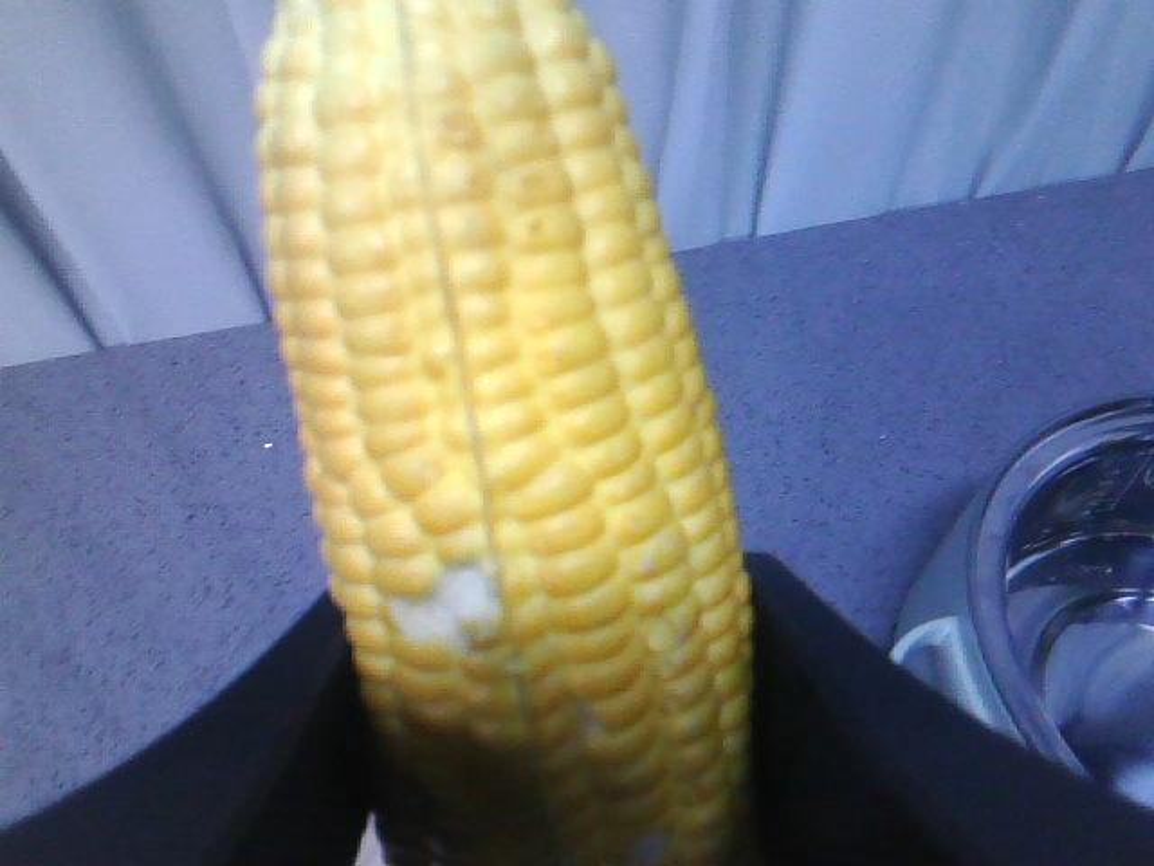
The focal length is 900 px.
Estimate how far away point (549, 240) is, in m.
0.081
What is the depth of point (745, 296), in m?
0.647
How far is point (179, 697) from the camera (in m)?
0.476
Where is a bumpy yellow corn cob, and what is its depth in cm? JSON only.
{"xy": [518, 482], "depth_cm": 8.4}
